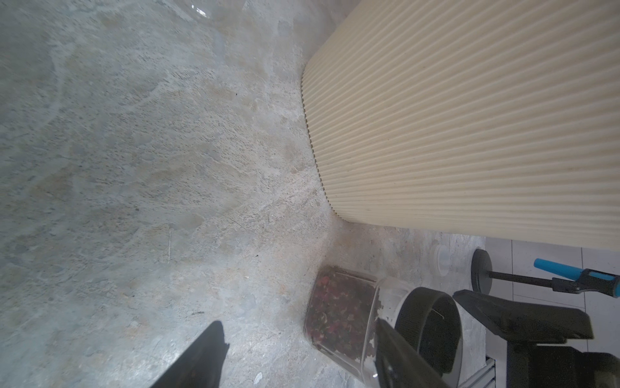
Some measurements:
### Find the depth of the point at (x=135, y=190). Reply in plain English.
The distance from the camera to the point at (x=135, y=190) is 5.8 in.

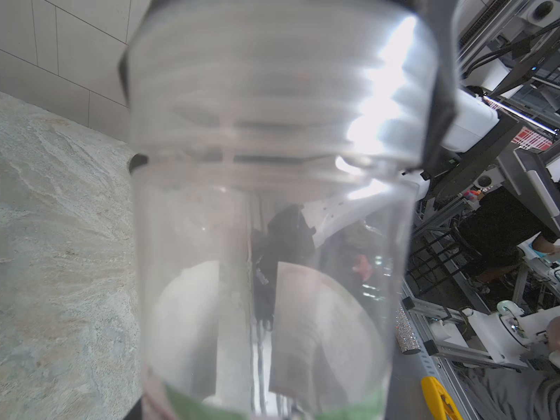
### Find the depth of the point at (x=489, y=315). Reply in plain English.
The distance from the camera to the point at (x=489, y=315) is 33.7 in.

